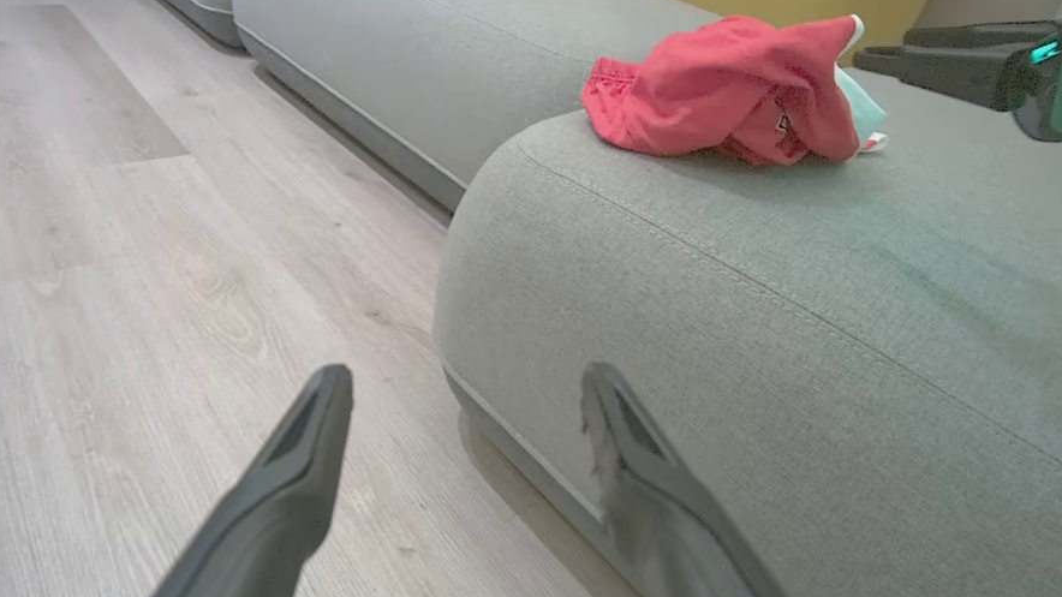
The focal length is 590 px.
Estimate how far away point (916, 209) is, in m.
0.397
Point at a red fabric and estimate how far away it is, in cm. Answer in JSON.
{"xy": [734, 90], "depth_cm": 37.7}
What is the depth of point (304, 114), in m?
1.344
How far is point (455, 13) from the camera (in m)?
0.881
